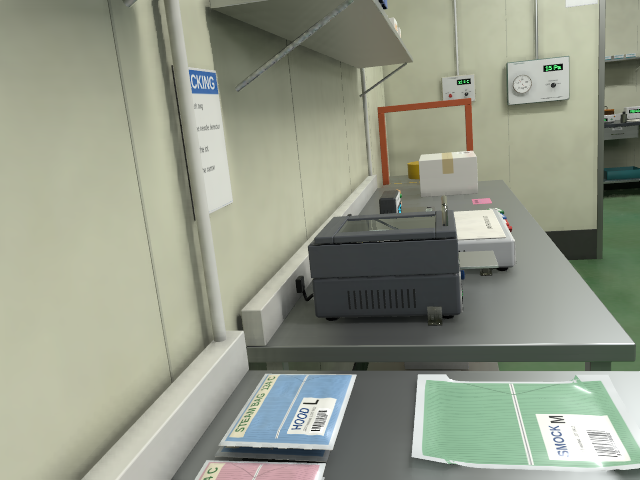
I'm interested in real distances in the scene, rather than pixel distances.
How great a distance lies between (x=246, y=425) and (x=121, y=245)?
0.288 meters

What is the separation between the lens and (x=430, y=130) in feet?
14.171

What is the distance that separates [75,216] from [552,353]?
2.618ft

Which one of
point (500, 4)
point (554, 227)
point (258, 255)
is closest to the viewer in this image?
point (258, 255)

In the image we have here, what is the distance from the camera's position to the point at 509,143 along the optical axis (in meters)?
4.227

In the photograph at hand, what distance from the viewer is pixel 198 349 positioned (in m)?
0.929

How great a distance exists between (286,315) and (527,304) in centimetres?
51.1

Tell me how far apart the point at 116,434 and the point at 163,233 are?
0.935 feet

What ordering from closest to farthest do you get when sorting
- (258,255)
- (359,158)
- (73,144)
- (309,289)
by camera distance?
(73,144) → (258,255) → (309,289) → (359,158)

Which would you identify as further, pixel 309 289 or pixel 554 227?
pixel 554 227

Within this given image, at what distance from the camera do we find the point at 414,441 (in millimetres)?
731

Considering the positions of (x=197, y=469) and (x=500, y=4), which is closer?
(x=197, y=469)

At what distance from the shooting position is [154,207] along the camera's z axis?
2.659 ft

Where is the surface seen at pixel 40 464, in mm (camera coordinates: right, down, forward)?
(-278, 224, 564)

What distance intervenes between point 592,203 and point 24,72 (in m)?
4.320

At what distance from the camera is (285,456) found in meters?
0.717

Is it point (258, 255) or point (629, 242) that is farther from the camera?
point (629, 242)

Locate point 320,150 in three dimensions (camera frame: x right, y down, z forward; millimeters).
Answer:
(2, -307, 1942)

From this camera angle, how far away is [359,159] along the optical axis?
2852 millimetres

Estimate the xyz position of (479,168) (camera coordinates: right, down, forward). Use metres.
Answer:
(1.216, -0.545, 4.313)

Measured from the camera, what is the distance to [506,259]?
139.1 centimetres

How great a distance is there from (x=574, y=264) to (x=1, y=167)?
4.295 m

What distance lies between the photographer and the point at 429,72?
4223mm
